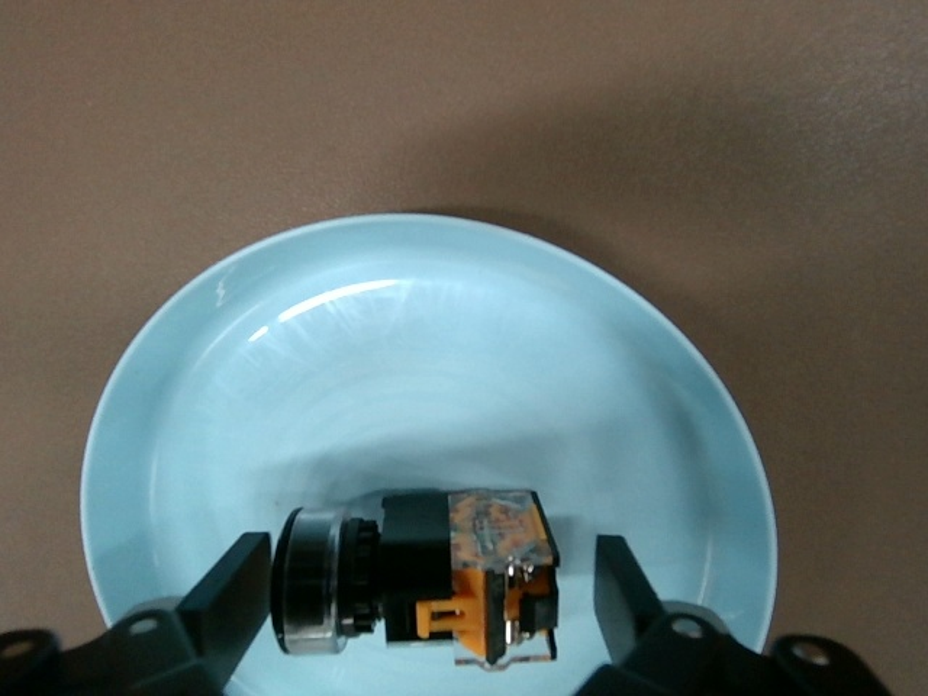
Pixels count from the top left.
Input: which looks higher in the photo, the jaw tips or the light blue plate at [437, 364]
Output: the light blue plate at [437, 364]
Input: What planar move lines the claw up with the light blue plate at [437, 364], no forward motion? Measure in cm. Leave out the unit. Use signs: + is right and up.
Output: (+0.2, +6.1)
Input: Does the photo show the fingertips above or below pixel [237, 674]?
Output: above
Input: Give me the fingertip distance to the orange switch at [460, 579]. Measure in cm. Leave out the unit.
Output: 3.9
